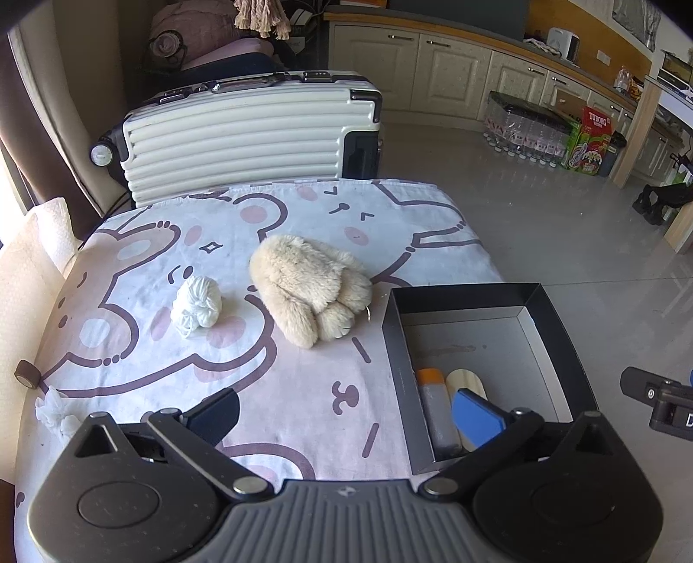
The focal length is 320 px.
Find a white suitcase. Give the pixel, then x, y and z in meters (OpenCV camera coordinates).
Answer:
(251,138), at (-0.163, -0.310, 0.485)

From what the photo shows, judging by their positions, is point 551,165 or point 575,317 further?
point 551,165

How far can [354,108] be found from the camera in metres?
0.470

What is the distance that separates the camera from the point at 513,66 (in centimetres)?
101.2

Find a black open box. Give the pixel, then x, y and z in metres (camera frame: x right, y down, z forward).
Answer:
[558,328], at (0.250, 0.014, 0.320)

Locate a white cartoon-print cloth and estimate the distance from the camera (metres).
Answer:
[259,208], 0.517 metres

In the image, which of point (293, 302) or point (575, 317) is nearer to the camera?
point (293, 302)

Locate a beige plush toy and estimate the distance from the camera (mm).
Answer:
(312,287), 340 mm

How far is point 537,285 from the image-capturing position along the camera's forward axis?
13.90 inches

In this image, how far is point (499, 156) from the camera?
1.166 metres

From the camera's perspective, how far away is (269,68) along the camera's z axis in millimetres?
552

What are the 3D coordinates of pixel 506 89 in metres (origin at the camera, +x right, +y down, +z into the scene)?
(0.773, -1.088, 1.118)

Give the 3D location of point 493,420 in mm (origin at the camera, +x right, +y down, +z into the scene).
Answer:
(50, 35, 98)

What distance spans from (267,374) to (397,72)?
4.432 ft

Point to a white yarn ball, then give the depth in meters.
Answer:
(197,303), 0.344 meters

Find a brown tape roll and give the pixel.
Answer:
(27, 373)

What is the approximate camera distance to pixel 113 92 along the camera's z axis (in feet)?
1.534

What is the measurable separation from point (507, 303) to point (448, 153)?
0.996 m

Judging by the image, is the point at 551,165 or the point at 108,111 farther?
the point at 551,165

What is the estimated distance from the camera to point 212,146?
0.478m

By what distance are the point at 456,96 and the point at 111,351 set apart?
61.68 inches

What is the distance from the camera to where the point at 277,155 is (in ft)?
1.713

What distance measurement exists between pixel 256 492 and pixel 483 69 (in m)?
1.648
